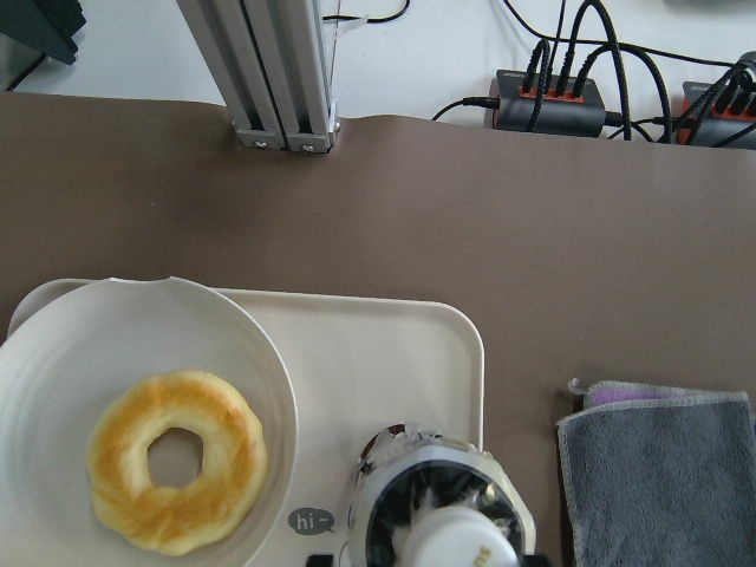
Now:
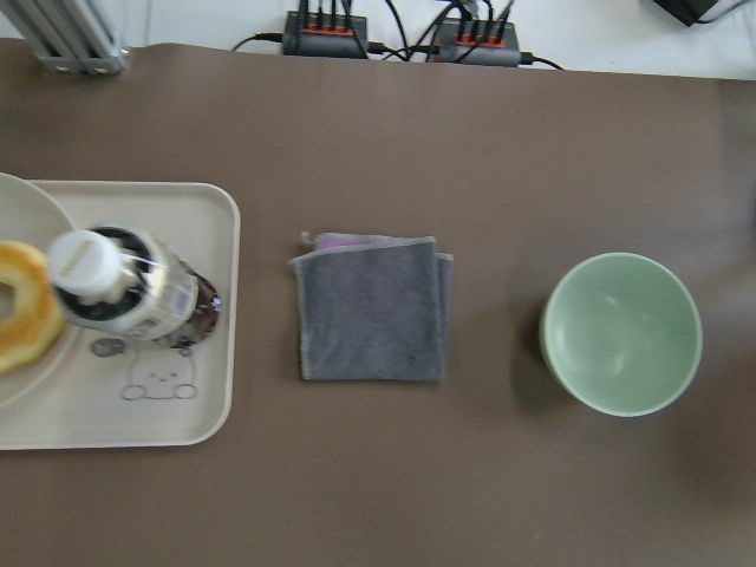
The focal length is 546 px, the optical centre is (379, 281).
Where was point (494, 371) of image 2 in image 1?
out of view
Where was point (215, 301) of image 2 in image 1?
hidden
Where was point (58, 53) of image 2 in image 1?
[262, 126]
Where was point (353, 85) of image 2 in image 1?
[625, 175]
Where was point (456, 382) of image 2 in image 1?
out of view
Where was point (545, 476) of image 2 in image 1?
out of view
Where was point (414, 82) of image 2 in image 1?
[706, 173]
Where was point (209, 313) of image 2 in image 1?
hidden
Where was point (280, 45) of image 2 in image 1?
[492, 112]
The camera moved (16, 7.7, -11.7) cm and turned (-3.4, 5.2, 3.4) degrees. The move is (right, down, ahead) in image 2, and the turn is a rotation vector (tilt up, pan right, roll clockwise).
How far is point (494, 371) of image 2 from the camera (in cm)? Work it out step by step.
In image 1: out of view, so can't triangulate
Depth by eye ≈ 48.7 cm
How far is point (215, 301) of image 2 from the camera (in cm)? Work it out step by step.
In image 1: hidden, so can't triangulate
Depth by eye ≈ 45.7 cm
